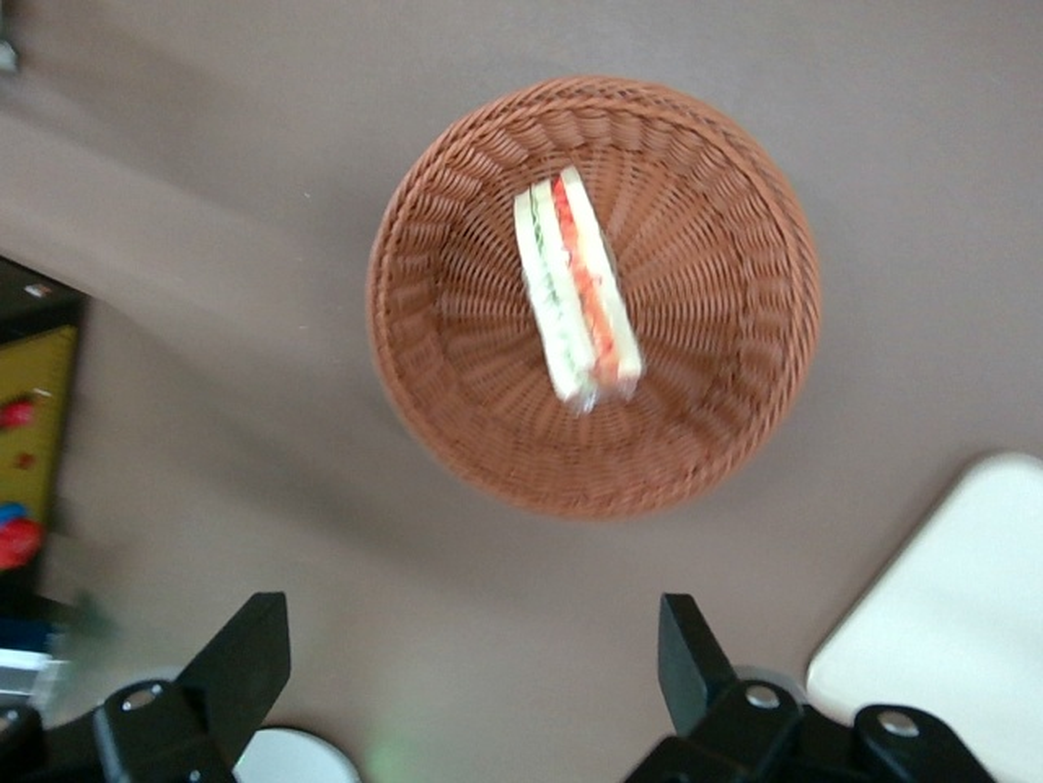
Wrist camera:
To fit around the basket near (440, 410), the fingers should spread 289mm.
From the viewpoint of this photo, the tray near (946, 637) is 530mm away.
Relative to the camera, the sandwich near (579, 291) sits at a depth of 366mm.
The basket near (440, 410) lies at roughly 469mm from the camera.
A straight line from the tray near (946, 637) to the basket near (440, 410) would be 464mm long.
